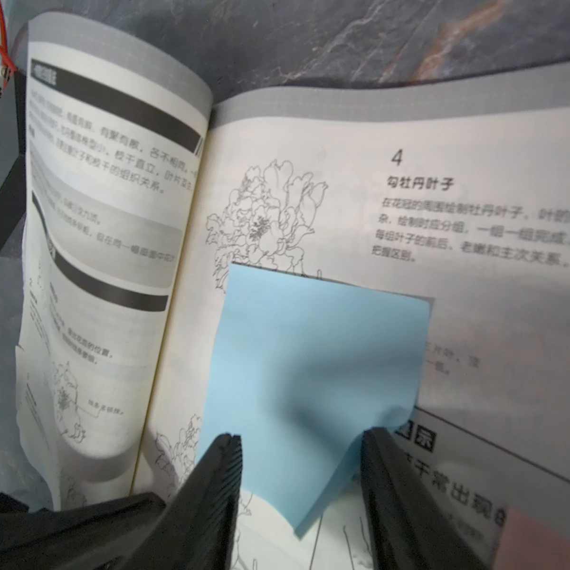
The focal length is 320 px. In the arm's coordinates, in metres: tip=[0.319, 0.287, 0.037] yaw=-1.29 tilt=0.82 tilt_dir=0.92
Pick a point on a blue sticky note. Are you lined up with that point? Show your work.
Blue sticky note: pixel (318, 349)
Spot straight below the gripper: (323, 447)
Gap right in the image ≈ -0.001 m
Gap up in the image ≈ 0.029 m
Image right, in the arm's axes = (cos(yaw), sin(yaw)) = (cos(-1.29), sin(-1.29)) = (0.277, -0.961)
Image up, in the arm's axes = (-sin(yaw), cos(yaw)) = (0.961, 0.277)
Move = gap right * image right + gap up * image up = -0.001 * (0.277, -0.961) + 0.029 * (0.961, 0.277) = (0.028, 0.009) m
Target = tip + move = (0.319, 0.287) + (0.028, 0.009) = (0.347, 0.296) m
Length of the move = sqrt(0.028^2 + 0.009^2) = 0.029 m
Lined up (within 0.02 m)? 0.029 >= 0.02, so no
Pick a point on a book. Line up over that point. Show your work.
Book: pixel (546, 198)
Spot straight below the gripper: (323, 447)
Gap right in the image ≈ 0.066 m
Gap up in the image ≈ 0.066 m
Image right, in the arm's axes = (cos(yaw), sin(yaw)) = (cos(-1.29), sin(-1.29)) = (0.277, -0.961)
Image up, in the arm's axes = (-sin(yaw), cos(yaw)) = (0.961, 0.277)
Move = gap right * image right + gap up * image up = 0.066 * (0.277, -0.961) + 0.066 * (0.961, 0.277) = (0.082, -0.045) m
Target = tip + move = (0.319, 0.287) + (0.082, -0.045) = (0.401, 0.242) m
Length of the move = sqrt(0.082^2 + (-0.045)^2) = 0.094 m
Lined up already (within 0.02 m)? 0.094 >= 0.02, so no
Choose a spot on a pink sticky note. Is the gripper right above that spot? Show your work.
Pink sticky note: pixel (534, 547)
Spot straight below the gripper: (323, 447)
Gap right in the image ≈ 0.056 m
Gap up in the image ≈ -0.013 m
Image right, in the arm's axes = (cos(yaw), sin(yaw)) = (cos(-1.29), sin(-1.29)) = (0.277, -0.961)
Image up, in the arm's axes = (-sin(yaw), cos(yaw)) = (0.961, 0.277)
Move = gap right * image right + gap up * image up = 0.056 * (0.277, -0.961) + (-0.013) * (0.961, 0.277) = (0.003, -0.057) m
Target = tip + move = (0.319, 0.287) + (0.003, -0.057) = (0.322, 0.230) m
Length of the move = sqrt(0.003^2 + (-0.057)^2) = 0.057 m
Lined up (within 0.02 m)? 0.057 >= 0.02, so no
